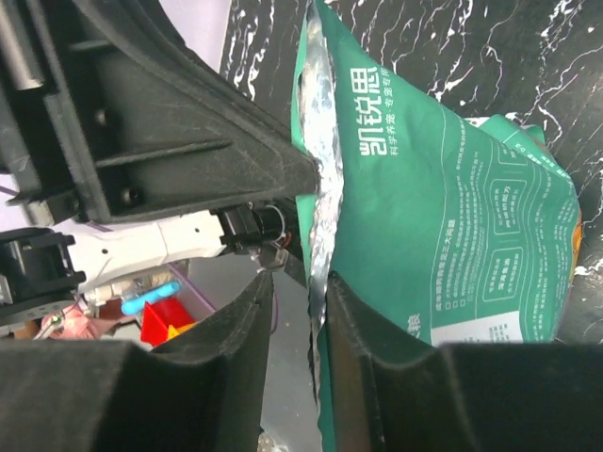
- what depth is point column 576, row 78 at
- It's 356 millimetres away.
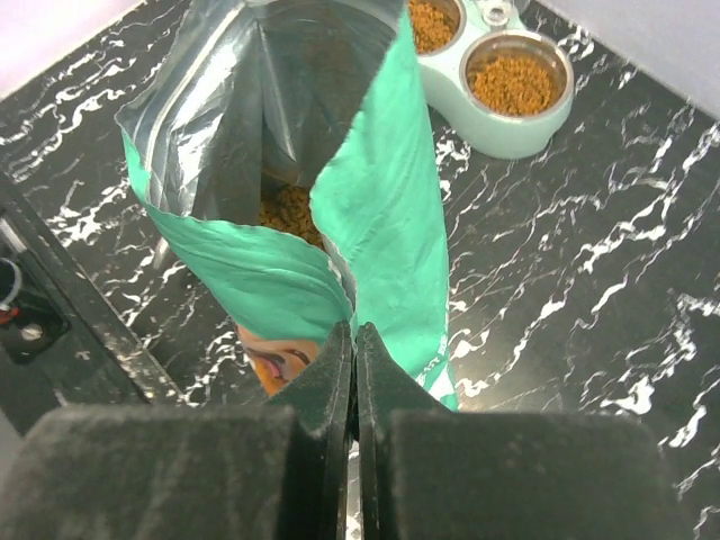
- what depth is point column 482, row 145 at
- It's 546 millimetres away.
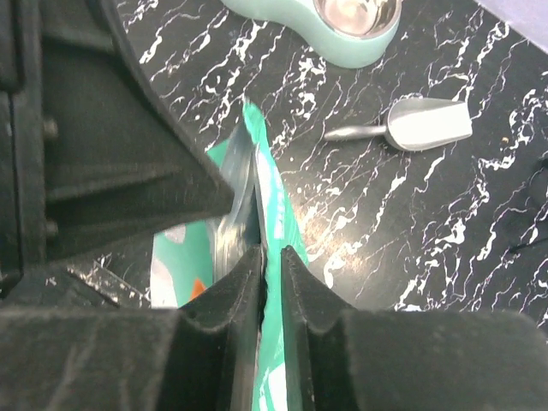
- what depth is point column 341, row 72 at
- It's 533 millimetres away.
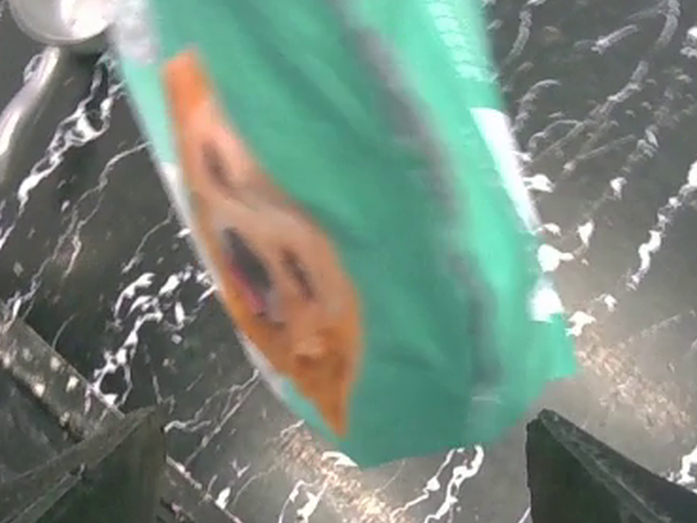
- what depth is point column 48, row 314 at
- It's 501 millimetres away.
